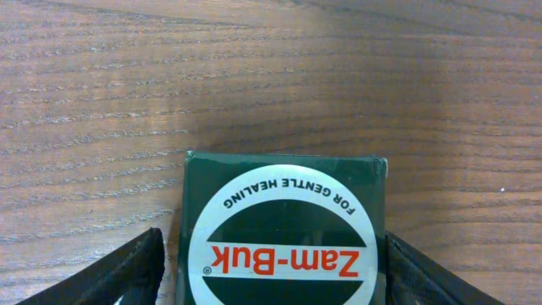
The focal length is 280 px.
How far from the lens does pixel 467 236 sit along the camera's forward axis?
0.362 ft

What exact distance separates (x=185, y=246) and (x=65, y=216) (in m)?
0.062

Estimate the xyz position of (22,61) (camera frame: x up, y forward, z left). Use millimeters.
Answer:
(36, 109, 98)

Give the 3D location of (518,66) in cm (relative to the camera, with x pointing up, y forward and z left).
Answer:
(3.7, 11.9, -10.9)

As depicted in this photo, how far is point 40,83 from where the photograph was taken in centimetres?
10.8

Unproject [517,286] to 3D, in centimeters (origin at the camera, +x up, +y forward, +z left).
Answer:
(-5.4, 10.9, -10.0)

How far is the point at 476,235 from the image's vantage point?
0.110m

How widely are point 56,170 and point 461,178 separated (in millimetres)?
162

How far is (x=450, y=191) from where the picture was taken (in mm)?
112

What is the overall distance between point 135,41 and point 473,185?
15.1cm

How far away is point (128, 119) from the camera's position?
10.8 centimetres

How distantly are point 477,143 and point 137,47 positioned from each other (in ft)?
0.482

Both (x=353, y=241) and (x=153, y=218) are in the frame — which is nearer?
(x=353, y=241)

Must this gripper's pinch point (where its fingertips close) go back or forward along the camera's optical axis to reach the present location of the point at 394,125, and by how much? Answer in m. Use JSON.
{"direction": "forward", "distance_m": 0.019}

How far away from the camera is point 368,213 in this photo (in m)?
0.077

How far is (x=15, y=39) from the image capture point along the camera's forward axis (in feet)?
0.359

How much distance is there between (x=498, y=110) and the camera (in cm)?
11.7

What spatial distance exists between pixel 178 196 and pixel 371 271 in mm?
72

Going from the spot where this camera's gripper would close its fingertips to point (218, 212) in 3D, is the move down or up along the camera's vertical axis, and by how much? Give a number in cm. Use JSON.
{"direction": "up", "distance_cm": 1.8}

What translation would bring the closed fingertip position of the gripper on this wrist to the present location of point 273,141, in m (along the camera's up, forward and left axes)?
(0.039, 0.016, -0.002)

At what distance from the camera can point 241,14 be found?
0.379 ft

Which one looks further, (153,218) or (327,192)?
(153,218)

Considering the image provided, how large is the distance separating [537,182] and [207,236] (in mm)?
135

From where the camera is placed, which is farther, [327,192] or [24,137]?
[24,137]

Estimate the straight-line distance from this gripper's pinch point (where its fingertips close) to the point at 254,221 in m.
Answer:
0.025
